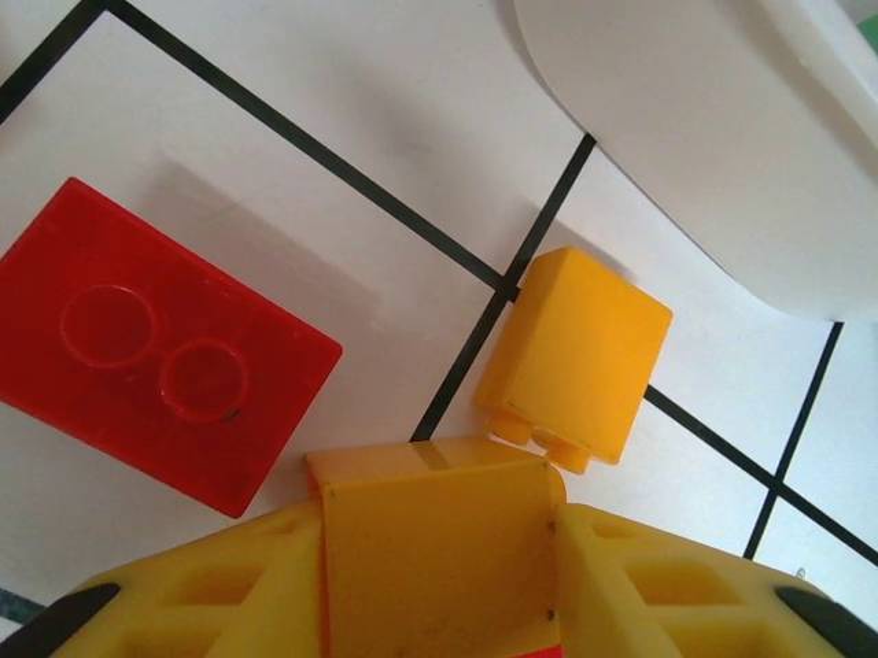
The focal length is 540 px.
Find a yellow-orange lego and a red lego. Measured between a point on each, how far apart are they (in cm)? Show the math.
Yellow-orange lego: pixel (432, 473), depth ≈ 8.7 cm
Red lego: pixel (158, 343), depth ≈ 8.3 cm
Difference across the image ≈ 4.7 cm
Depth difference = 8.7 - 8.3 = 0.4 cm
Straight-line distance = √(difference across the image² + depth difference²) = √(4.7² + 0.4²) = 4.7 cm
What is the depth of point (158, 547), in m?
0.10
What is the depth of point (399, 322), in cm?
11.8
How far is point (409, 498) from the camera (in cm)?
8.4
